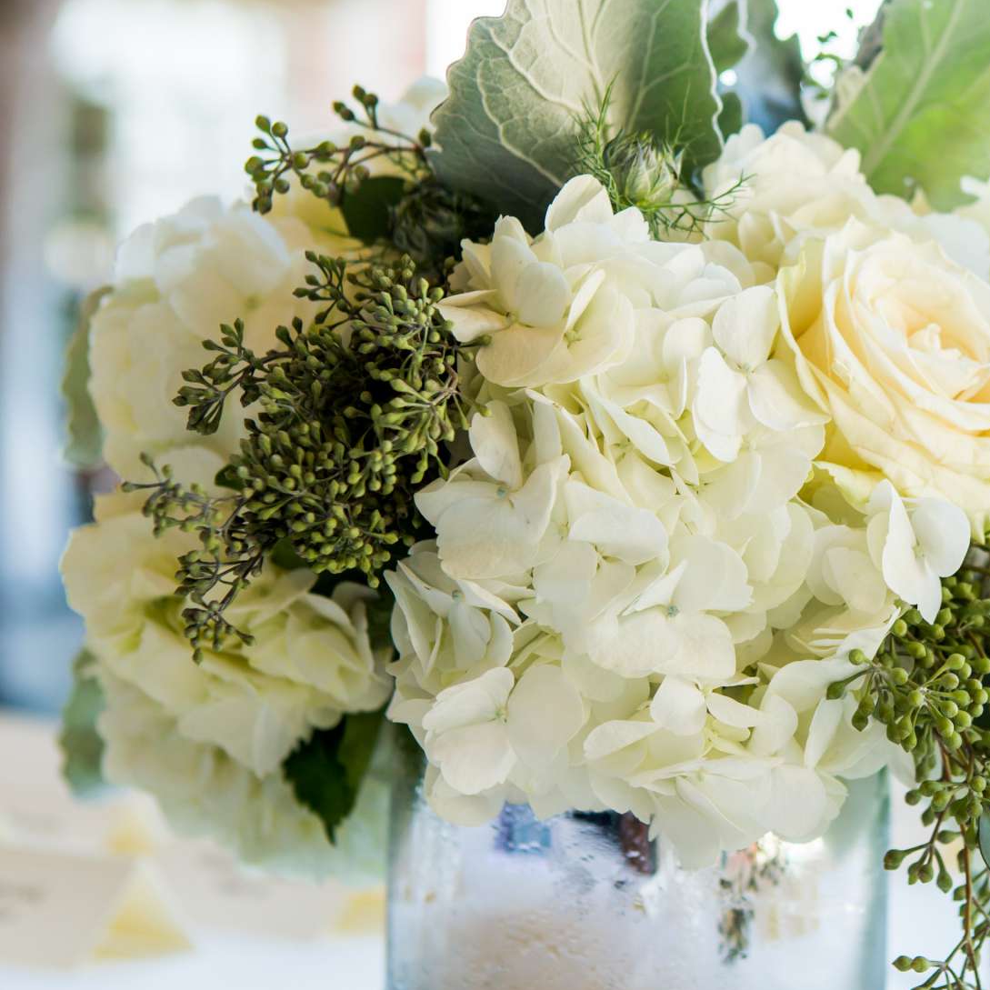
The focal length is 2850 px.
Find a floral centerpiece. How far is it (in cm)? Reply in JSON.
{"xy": [720, 485], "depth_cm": 68.0}
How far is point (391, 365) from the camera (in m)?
0.674
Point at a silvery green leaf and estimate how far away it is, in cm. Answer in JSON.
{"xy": [583, 43], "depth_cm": 70.6}
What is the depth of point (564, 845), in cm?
72.9
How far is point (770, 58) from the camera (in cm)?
80.1
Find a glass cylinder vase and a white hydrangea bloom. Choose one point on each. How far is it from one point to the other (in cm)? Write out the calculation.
Glass cylinder vase: at (633, 981), depth ≈ 72.6 cm
White hydrangea bloom: at (695, 498), depth ≈ 67.6 cm
Difference across the image ≈ 12.4 cm
Depth difference = 72.6 - 67.6 = 5.0 cm
Distance = sqrt(difference across the image^2 + depth difference^2) = sqrt(12.4^2 + 5.0^2) = 13.4 cm
